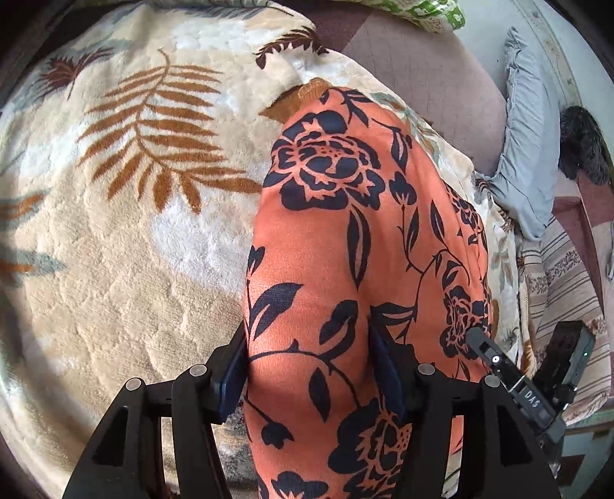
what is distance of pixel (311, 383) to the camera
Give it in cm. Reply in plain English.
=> The z-distance from the camera to pixel (311, 383) is 8.4 centimeters.
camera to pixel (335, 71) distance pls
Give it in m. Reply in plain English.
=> Pixel (335, 71) lies at roughly 0.280 meters from the camera.
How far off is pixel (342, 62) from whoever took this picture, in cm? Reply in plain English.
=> Pixel (342, 62) appears at a camera distance of 28.3 centimeters.
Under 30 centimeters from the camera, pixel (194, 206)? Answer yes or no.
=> Yes
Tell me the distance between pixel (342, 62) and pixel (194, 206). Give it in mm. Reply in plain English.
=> In the real scene, pixel (342, 62) and pixel (194, 206) are separated by 332 millimeters, point to point.
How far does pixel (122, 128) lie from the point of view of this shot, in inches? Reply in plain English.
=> Pixel (122, 128) appears at a camera distance of 5.4 inches.
